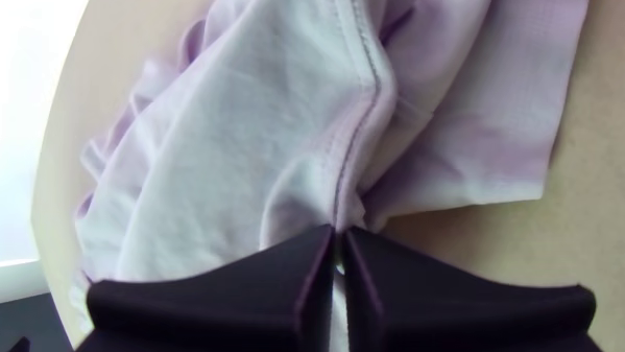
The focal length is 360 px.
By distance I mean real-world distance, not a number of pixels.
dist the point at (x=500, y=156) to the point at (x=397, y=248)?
5.4 centimetres.
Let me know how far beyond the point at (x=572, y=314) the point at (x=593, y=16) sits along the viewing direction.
5.2 centimetres.
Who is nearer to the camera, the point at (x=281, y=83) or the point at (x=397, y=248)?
The point at (x=397, y=248).
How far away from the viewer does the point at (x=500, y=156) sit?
10.7 centimetres.
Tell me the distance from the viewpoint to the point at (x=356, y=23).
10.2 centimetres.
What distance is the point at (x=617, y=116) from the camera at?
8.9 centimetres.
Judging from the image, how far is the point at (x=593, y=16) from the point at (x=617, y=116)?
3.7 centimetres.
